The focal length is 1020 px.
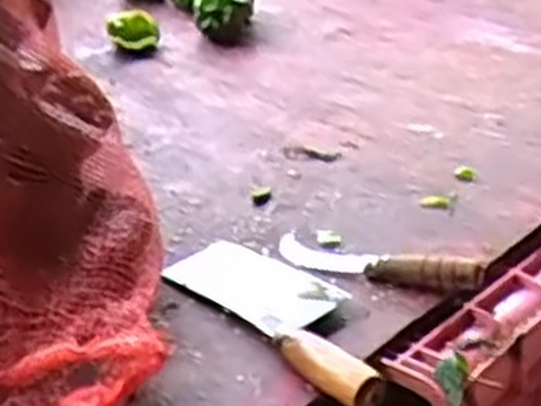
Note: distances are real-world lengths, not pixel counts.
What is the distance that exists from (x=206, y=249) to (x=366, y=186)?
19.3cm

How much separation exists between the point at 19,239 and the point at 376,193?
0.365 metres

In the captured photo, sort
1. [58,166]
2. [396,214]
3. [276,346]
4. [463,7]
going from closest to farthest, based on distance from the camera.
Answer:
1. [276,346]
2. [58,166]
3. [396,214]
4. [463,7]

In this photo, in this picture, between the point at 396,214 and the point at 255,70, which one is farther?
the point at 255,70

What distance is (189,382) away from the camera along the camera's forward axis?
29.81 inches

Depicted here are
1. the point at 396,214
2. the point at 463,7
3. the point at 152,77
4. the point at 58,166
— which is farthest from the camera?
the point at 463,7

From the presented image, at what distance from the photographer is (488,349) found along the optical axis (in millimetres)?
794

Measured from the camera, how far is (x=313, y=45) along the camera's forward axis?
4.520 feet

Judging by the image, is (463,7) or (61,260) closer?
(61,260)

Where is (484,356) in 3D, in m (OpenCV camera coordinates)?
(0.167, 0.120, 0.789)

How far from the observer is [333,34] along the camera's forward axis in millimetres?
1414

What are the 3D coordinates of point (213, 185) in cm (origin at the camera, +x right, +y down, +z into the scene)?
(-5.7, -1.8, 102.9)

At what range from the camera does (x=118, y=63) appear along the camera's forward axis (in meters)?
1.317

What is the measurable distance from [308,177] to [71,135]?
263 millimetres

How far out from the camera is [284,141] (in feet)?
3.648

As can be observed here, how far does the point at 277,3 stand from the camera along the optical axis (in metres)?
1.574

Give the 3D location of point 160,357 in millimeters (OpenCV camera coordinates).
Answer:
(-79, 111, 738)

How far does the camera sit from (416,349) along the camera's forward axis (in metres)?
0.789

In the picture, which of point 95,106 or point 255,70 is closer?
point 95,106

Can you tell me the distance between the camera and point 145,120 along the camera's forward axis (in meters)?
1.166

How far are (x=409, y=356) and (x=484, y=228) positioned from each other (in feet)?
0.651

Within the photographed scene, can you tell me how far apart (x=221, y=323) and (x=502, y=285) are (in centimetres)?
24.3

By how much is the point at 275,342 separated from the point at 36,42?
0.347 meters
